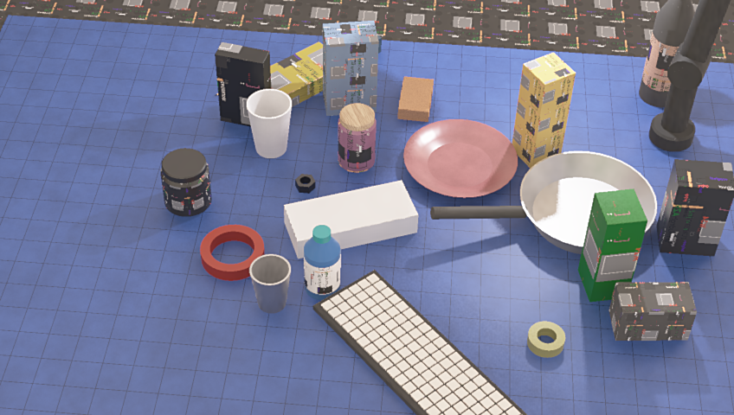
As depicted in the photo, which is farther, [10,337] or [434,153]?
[434,153]

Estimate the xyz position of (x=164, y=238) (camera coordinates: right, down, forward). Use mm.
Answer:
(-353, 53, 2144)

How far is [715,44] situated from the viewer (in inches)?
161.22

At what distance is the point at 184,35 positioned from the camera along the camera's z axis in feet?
8.350

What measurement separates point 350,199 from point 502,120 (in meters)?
0.395

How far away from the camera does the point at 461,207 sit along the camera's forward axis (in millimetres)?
2120

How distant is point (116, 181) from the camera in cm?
224.1

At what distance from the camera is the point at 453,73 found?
8.122 ft

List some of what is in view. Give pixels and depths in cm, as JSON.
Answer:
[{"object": "pan", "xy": [563, 196], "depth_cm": 222.9}]

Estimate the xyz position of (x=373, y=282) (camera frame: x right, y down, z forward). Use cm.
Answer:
(1.1, 12.5, 206.0)

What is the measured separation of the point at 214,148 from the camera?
7.568 ft

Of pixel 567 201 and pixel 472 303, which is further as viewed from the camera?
pixel 567 201

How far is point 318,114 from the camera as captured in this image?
7.806 feet

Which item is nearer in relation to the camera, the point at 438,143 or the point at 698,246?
the point at 698,246

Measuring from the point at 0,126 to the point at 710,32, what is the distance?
1.314m

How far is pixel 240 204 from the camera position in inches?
86.82

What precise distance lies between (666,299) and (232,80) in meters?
0.877

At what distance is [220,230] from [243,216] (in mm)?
71
